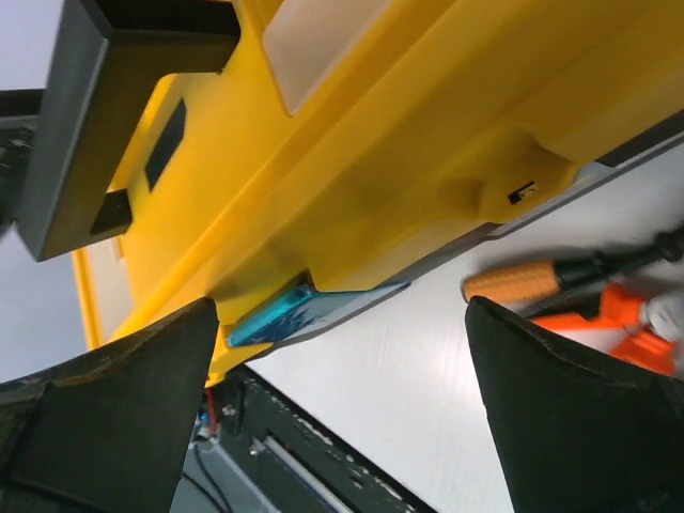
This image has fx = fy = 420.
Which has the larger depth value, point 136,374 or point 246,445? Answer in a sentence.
I think point 246,445.
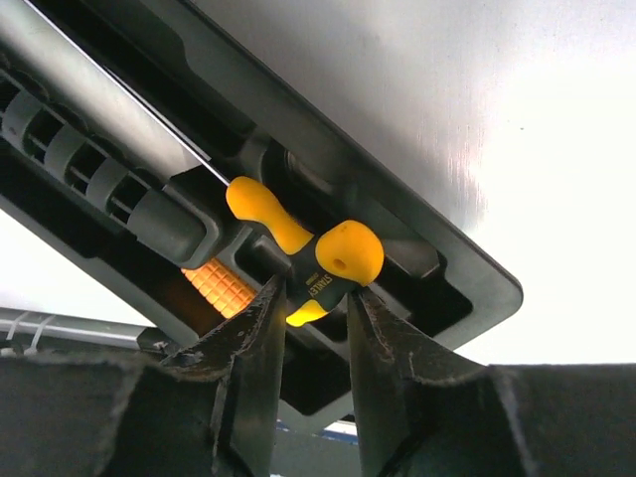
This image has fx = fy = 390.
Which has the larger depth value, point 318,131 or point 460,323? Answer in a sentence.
I think point 460,323.
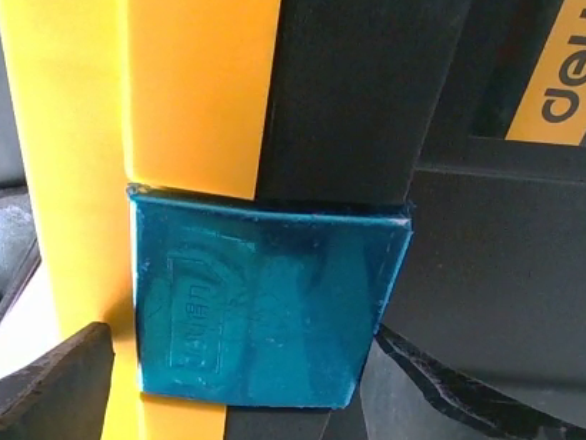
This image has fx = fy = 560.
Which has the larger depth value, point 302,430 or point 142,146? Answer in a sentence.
I think point 302,430.
